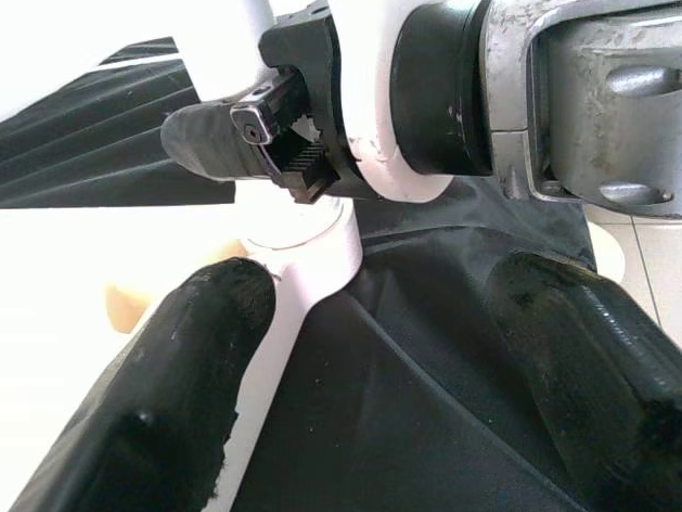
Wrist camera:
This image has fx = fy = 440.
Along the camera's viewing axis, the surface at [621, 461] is 61 mm out.
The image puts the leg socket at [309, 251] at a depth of 222 mm.
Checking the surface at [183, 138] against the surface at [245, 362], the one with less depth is the surface at [245, 362].
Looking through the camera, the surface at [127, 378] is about 61 mm away.
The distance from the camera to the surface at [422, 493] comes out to 166 mm.
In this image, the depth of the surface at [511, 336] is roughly 88 mm.
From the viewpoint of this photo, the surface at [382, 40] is 96 mm away.
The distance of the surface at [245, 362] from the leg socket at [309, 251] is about 141 mm.
